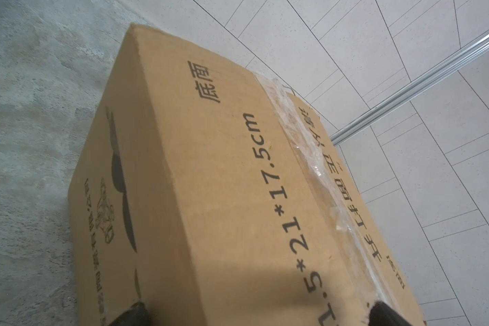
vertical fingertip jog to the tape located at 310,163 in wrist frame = 27 millimeters up
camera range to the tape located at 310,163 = 160 millimeters
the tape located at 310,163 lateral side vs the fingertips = right
